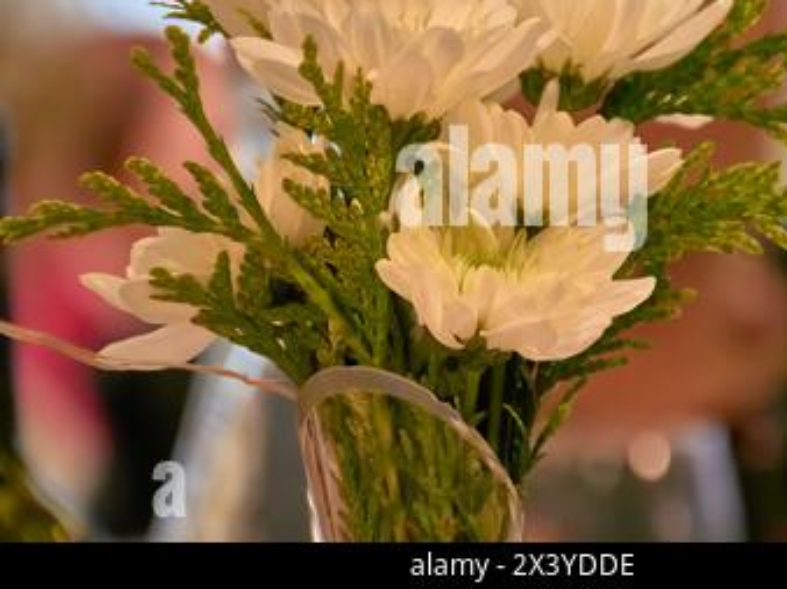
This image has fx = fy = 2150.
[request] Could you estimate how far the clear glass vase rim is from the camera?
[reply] 43.5 cm
